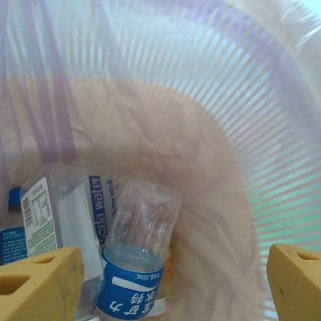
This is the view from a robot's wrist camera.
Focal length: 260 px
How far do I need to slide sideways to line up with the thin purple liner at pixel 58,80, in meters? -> 0.093m left.
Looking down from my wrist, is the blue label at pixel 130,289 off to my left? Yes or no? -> yes
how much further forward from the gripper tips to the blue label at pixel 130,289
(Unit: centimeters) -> Approx. 9.3cm.
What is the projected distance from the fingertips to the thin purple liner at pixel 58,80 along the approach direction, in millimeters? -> Approx. 148mm.
